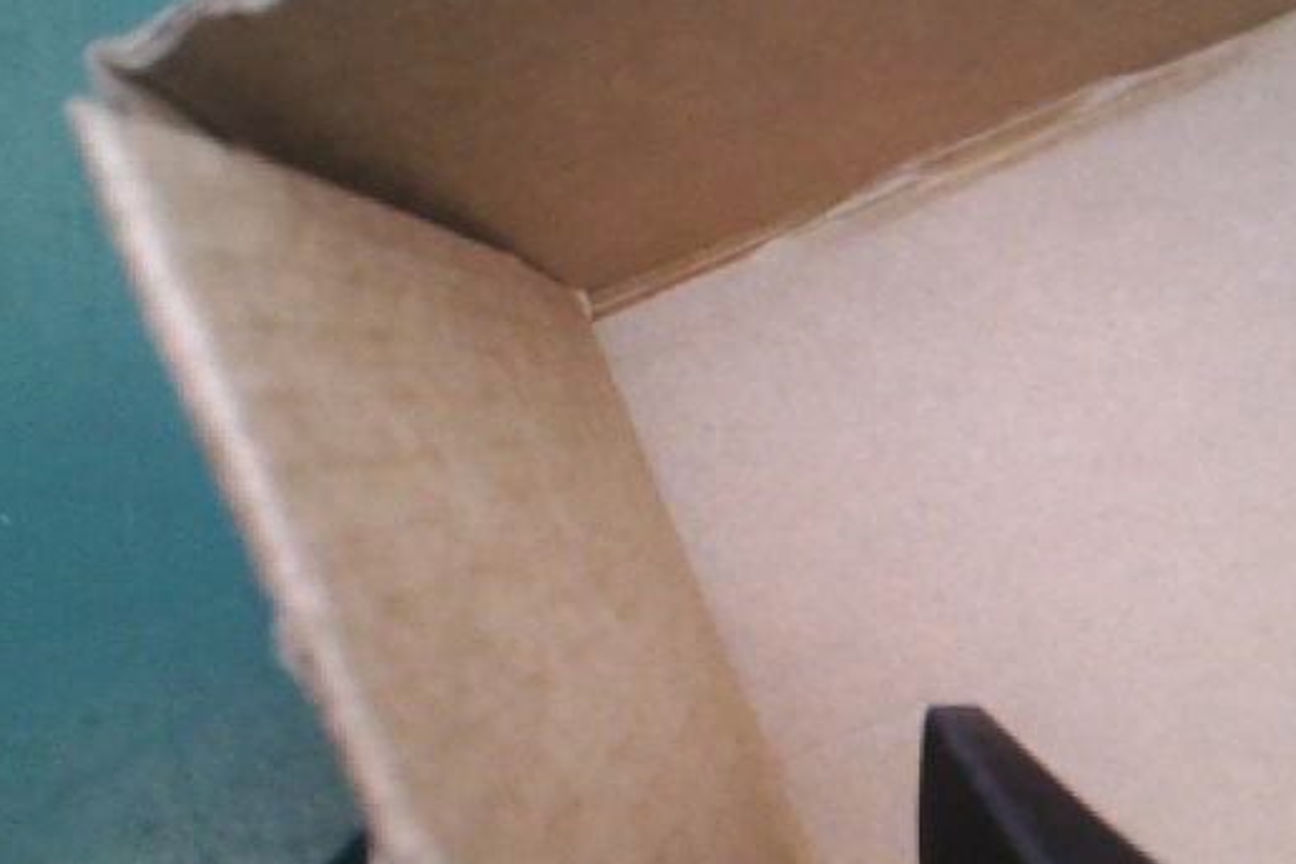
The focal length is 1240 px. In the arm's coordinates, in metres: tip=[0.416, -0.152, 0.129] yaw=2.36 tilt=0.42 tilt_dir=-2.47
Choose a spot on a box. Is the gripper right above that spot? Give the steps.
Box: at (724, 355)
Where the gripper would land: (697, 723)
Offset right in the picture ≈ 0.005 m
Offset up in the picture ≈ 0.053 m
Picture right, in the arm's axes = (cos(yaw), sin(yaw)) = (cos(2.36), sin(2.36)) = (-0.710, 0.704)
Picture up, in the arm's axes = (-sin(yaw), cos(yaw)) = (-0.704, -0.710)
Move = offset right × picture right + offset up × picture up = 0.005 × (-0.710, 0.704) + 0.053 × (-0.704, -0.710) = (-0.041, -0.034) m
Target = tip + move = (0.416, -0.152) + (-0.041, -0.034) = (0.375, -0.186) m
Length of the move = √((-0.041)² + (-0.034)²) = 0.053 m
Lined up (within 0.02 m)? 0.053 ≥ 0.02, so no
